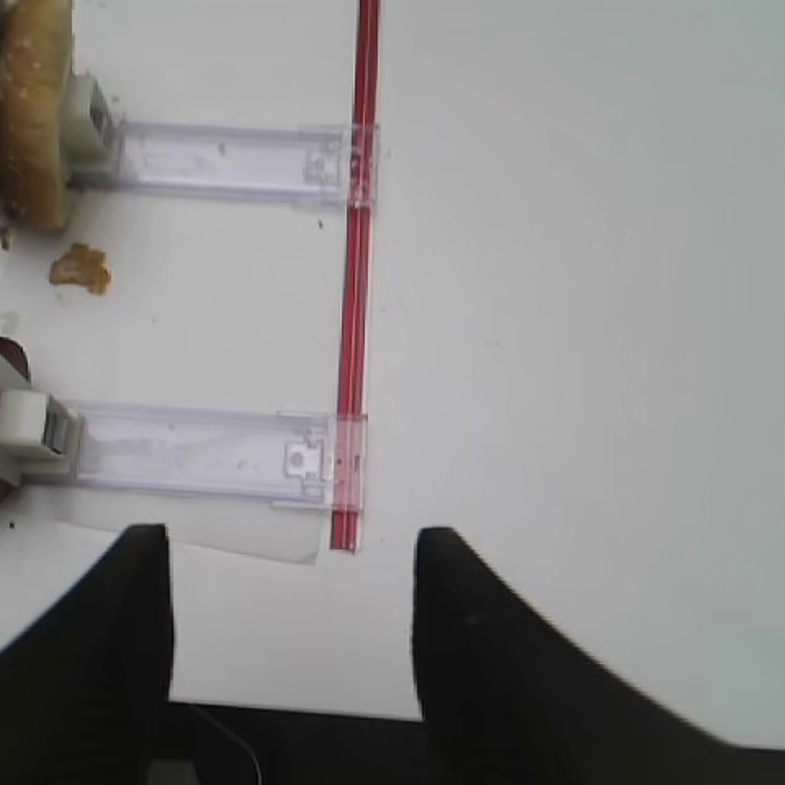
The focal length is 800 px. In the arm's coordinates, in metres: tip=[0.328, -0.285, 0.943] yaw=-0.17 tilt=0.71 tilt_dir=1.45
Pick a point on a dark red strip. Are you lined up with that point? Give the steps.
Dark red strip: at (360, 213)
Going straight down, the gripper lands at: (309, 618)
Gap right in the image ≈ 0.023 m
Gap up in the image ≈ 0.171 m
Image right, in the arm's axes = (cos(yaw), sin(yaw)) = (cos(-0.17), sin(-0.17)) = (0.986, -0.169)
Image up, in the arm's axes = (-sin(yaw), cos(yaw)) = (0.169, 0.986)
Move = gap right × image right + gap up × image up = 0.023 × (0.986, -0.169) + 0.171 × (0.169, 0.986) = (0.052, 0.165) m
New position = tip + move = (0.328, -0.285) + (0.052, 0.165) = (0.380, -0.120) m
Length of the move = √(0.052² + 0.165²) = 0.173 m
Lined up (within 0.02 m)? 0.173 ≥ 0.02, so no
